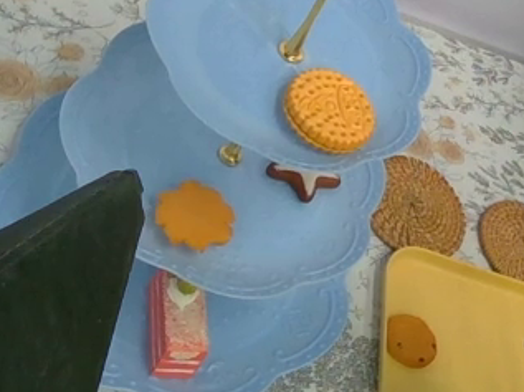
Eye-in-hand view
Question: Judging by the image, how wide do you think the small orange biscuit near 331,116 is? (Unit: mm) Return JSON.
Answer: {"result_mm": 47}

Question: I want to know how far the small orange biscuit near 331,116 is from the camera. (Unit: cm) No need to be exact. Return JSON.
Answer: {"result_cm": 35}

